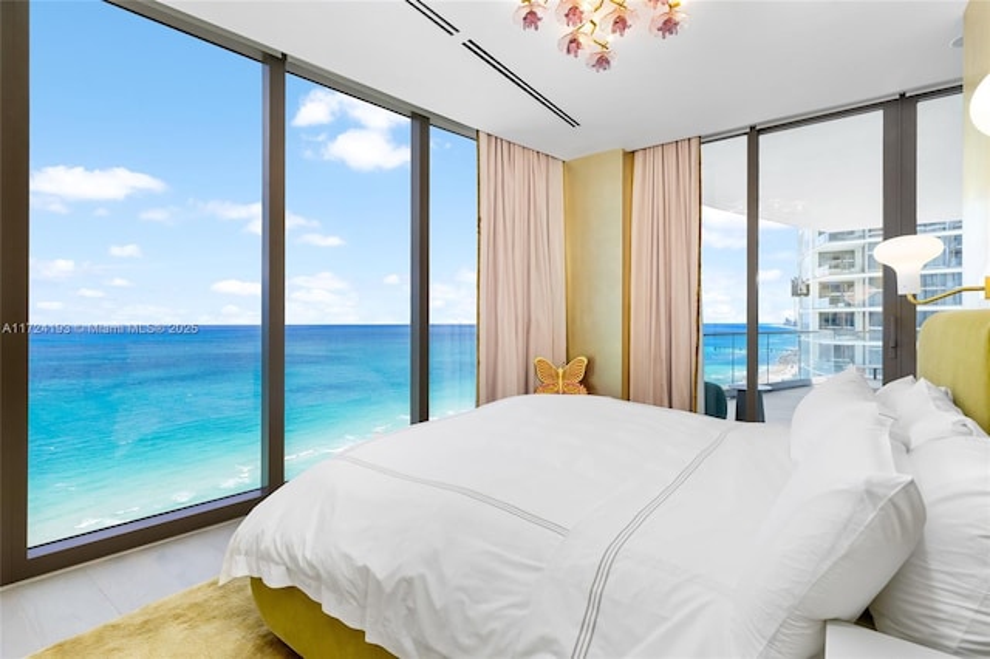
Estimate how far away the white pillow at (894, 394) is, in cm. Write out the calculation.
Opposite edges: (912, 375), (890, 415)
Actual size ≈ 16.3 cm
Apparent size = √((912 - 890)² + (415 - 375)²) = 46 px
Focal length ≈ 450 px
Distance from the camera = focal length × actual size / apparent size = 450 × 16.3 / 46 = 159.5 cm
